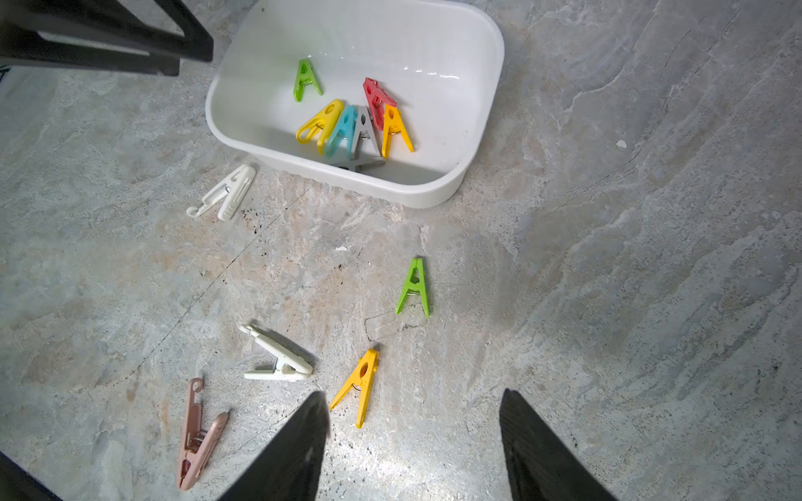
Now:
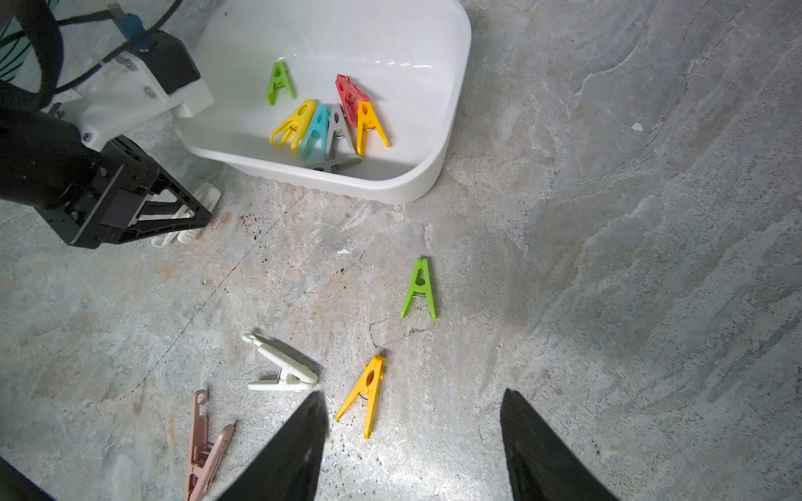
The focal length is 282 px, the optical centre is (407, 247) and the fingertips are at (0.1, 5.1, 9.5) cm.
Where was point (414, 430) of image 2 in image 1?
[404, 421]
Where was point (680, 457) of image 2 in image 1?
[650, 450]
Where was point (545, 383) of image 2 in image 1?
[529, 380]
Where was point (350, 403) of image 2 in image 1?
[343, 394]
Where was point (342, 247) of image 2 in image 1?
[341, 244]
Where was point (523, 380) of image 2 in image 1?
[508, 376]
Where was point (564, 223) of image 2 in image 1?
[551, 230]
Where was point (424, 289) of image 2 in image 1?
[418, 287]
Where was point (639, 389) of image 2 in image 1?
[615, 387]
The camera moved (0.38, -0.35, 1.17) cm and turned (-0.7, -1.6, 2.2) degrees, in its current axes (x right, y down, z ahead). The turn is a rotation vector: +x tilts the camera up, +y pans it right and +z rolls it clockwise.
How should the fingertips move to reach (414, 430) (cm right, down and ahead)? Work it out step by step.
In image 1: (404, 421)
Lens distortion: small
Without the rotation = (404, 421) rotated by (0.7, 1.6, -2.2) degrees = (418, 416)
Disparity in y = 416 - 430 = -14 px
Pixels from centre = 416 - 247 = 169 px
Depth = (focal length * move down - pixels from centre * move ahead) / disparity = (282 * (-0.35) - 169 * 1.17) / (-14) = (-98.7 - 197.73) / (-14) = -296.43 / (-14) = 21.2 cm
Right of the camera: about 0.5 cm
Down from the camera: about 12.9 cm
Offset = (right, down, depth) - fingertips = (0.5, 12.9, 21.2) - (0.1, 5.1, 9.5) = (0.4, 7.8, 11.7) cm
Would the fingertips close on that exact spot? no
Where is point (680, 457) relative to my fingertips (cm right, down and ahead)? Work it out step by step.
In image 1: (650, 450)
Lens distortion: small
Without the rotation = (650, 450) rotated by (0.7, 1.6, -2.2) degrees = (670, 440)
Disparity in y = 440 - 457 = -17 px
Pixels from centre = 440 - 247 = 193 px
Depth = (focal length * move down - pixels from centre * move ahead) / disparity = (282 * (-0.35) - 193 * 1.17) / (-17) = (-98.7 - 225.81) / (-17) = -324.51 / (-17) = 19.1 cm
Right of the camera: about 18.5 cm
Down from the camera: about 13.3 cm
Offset = (right, down, depth) - fingertips = (18.5, 13.3, 19.1) - (0.1, 5.1, 9.5) = (18.4, 8.2, 9.6) cm
Would the fingertips close on that exact spot? no
